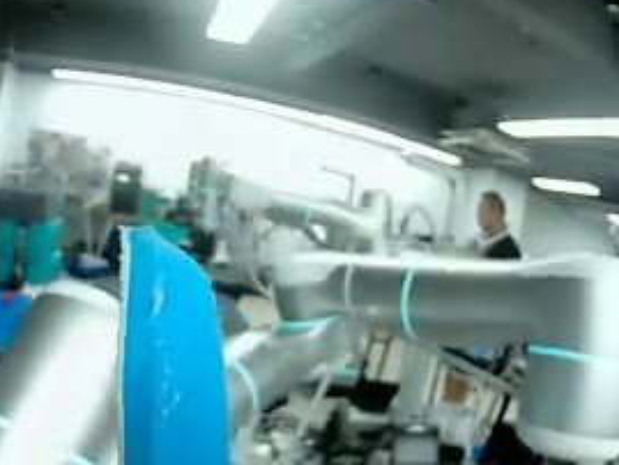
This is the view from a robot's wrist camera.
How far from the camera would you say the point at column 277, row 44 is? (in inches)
176.6in.

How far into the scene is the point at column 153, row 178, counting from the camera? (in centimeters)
Roughly 496.8cm from the viewpoint.

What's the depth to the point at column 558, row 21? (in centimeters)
About 273.7cm from the camera.

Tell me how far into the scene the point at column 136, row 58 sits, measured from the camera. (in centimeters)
About 470.7cm from the camera.

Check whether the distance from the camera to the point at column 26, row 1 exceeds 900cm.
No

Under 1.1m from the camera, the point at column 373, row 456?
No

